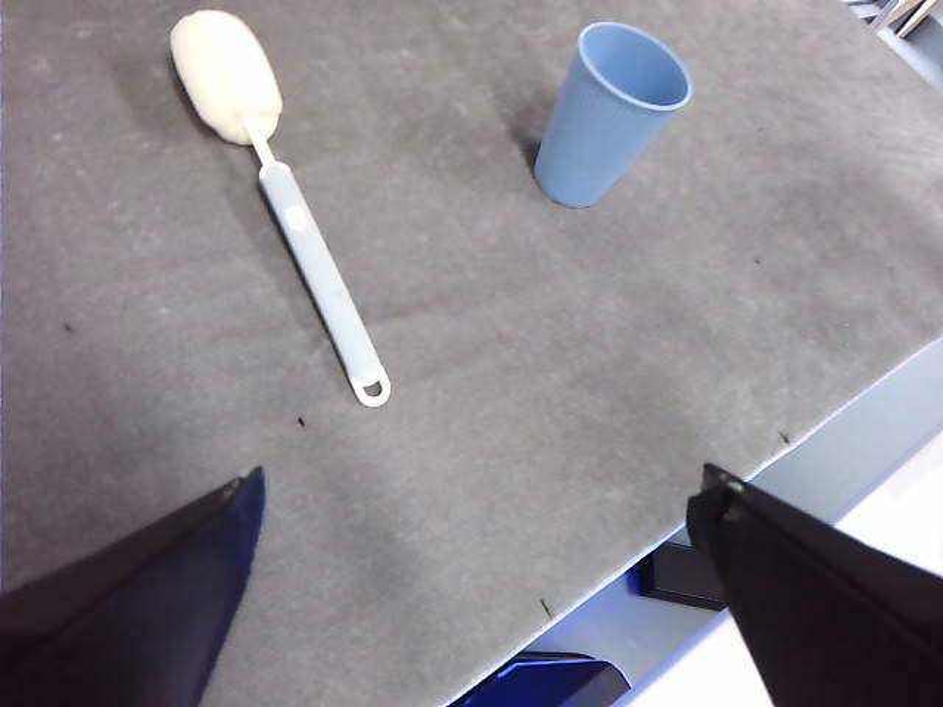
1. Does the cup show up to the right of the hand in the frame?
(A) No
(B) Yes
(B) Yes
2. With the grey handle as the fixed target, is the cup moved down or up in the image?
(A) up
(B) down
(B) down
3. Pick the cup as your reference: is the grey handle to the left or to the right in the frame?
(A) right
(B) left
(B) left
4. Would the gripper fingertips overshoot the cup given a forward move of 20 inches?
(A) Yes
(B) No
(A) Yes
